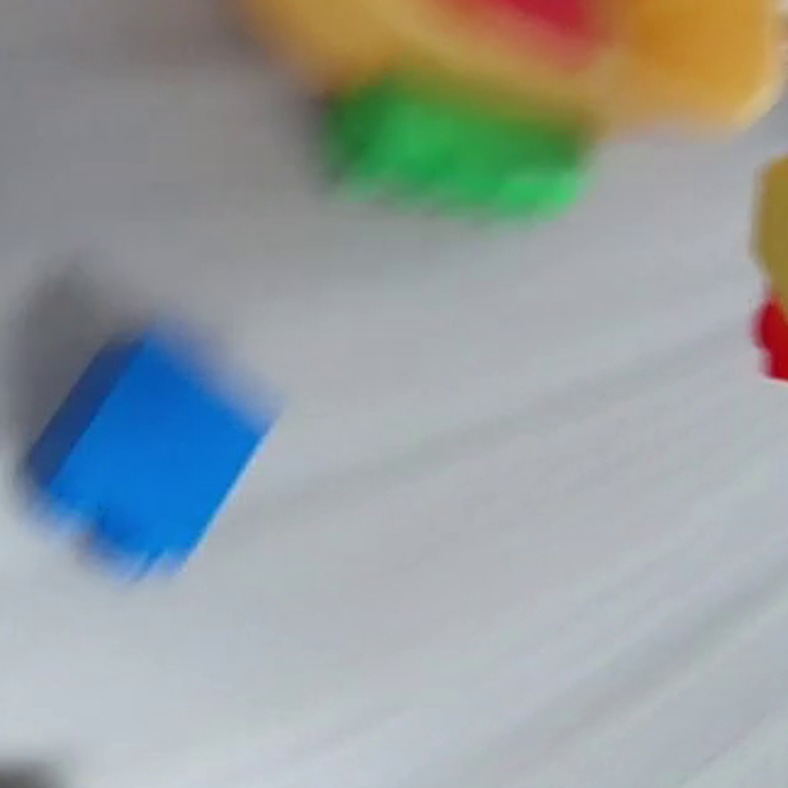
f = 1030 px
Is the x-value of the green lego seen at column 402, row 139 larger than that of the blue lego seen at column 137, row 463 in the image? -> yes
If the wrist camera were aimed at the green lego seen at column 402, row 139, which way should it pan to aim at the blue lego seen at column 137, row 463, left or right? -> left
